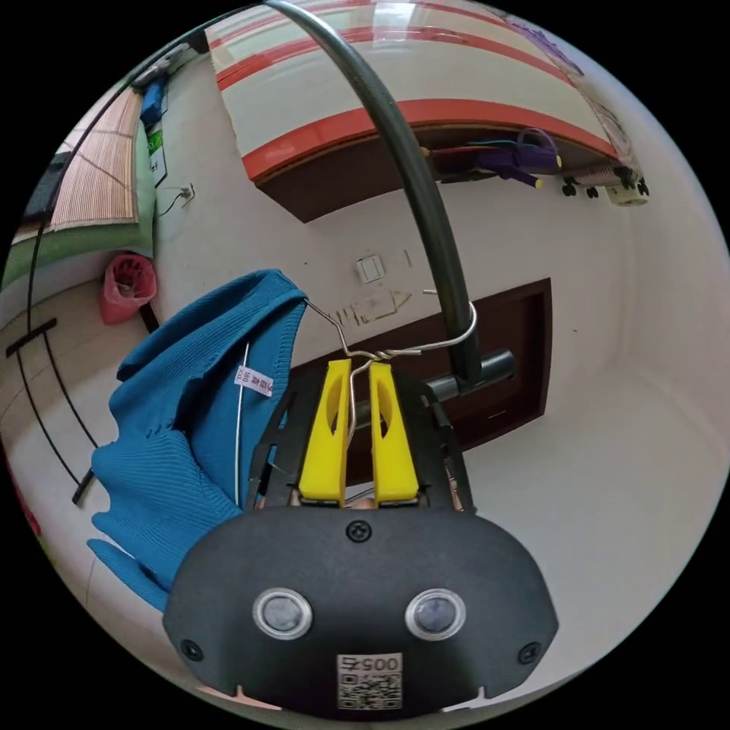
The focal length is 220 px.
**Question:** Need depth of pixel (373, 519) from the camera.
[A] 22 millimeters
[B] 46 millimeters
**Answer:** [B]

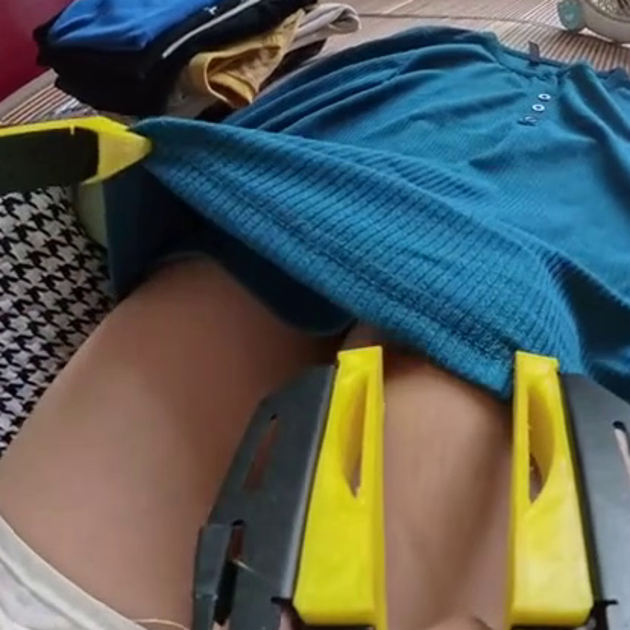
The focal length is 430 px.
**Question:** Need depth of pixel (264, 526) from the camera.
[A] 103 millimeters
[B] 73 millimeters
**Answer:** [B]

